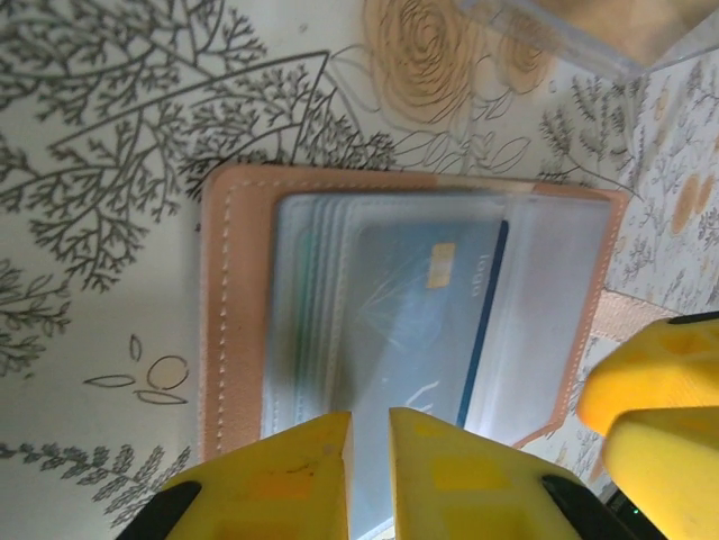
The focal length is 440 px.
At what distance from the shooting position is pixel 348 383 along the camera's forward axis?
100mm

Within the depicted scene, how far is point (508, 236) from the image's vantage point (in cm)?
12.9

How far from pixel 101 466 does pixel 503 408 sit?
0.132 meters

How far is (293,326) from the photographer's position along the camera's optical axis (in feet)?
0.293

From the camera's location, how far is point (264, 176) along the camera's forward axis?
0.080 m

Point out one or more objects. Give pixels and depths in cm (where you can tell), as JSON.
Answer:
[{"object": "clear plastic box", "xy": [583, 28]}, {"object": "blue credit card", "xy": [426, 303], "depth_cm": 10.9}]

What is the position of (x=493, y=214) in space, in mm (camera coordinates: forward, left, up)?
(119, -36, 15)

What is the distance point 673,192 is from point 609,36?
0.159 m

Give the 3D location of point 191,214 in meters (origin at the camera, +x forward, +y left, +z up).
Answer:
(0.076, 0.030, 0.010)

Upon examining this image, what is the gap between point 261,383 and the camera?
0.297 feet

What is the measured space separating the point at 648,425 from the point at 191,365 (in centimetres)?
9.3

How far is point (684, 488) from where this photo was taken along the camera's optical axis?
0.273ft

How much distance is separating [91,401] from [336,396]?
4.8 cm

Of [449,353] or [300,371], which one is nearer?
[300,371]

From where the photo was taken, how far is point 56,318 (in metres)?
0.067

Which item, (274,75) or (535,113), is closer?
(274,75)

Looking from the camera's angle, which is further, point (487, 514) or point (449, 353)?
point (449, 353)

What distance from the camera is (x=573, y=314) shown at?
0.585 ft
